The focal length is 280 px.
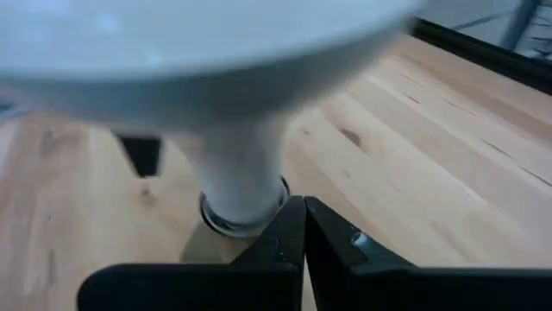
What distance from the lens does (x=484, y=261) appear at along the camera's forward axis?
0.162m

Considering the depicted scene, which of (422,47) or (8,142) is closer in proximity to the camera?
(8,142)

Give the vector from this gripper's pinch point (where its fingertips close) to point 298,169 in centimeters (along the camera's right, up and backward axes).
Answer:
(0.7, 0.8, -12.6)

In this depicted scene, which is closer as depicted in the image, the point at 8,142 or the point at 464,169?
the point at 464,169

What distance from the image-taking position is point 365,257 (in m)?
0.061

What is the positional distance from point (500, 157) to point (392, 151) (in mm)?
81

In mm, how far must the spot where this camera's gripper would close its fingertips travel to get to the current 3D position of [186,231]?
123

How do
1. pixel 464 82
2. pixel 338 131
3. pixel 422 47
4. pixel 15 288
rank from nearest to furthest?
pixel 15 288 → pixel 338 131 → pixel 464 82 → pixel 422 47

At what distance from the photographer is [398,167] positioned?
0.736 feet

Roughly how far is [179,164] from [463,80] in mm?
316

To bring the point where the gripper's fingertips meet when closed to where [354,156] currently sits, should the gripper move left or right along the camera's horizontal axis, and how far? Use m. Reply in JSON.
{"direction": "right", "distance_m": 0.056}

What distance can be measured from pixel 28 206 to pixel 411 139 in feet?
1.064

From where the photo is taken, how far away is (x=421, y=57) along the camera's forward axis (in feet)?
1.195

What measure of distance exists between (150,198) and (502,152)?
0.286 meters

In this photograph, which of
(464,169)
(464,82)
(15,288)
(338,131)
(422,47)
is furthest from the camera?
(422,47)

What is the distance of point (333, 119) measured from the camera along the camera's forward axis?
0.921 ft

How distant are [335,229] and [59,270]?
20.0cm

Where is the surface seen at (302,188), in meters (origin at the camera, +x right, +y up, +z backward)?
(0.019, -0.024, -0.219)

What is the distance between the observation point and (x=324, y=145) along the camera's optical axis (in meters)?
0.254

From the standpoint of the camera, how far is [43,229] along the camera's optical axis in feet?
0.679

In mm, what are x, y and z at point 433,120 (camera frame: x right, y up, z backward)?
(148, 35, -265)

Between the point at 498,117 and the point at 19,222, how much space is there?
0.414m

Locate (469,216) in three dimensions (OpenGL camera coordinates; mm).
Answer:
(127, -39, -184)

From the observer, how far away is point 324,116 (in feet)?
0.939

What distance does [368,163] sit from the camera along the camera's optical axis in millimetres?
232

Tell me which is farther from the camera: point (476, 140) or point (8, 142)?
point (8, 142)

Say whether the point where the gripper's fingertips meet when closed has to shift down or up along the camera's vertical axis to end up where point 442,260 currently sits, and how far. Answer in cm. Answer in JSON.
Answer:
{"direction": "down", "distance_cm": 4.2}
